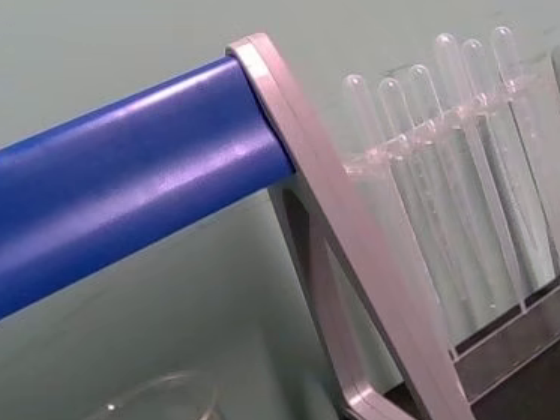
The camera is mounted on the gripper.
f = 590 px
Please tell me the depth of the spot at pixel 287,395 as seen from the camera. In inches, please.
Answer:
approx. 19.3 in
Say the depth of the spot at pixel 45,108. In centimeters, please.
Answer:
approx. 42.6 cm
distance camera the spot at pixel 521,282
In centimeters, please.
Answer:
approx. 53.1 cm
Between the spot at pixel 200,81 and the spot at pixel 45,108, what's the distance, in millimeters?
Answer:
approx. 180 mm
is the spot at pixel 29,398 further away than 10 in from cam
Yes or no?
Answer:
yes
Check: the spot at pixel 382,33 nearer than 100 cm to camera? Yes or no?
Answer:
yes
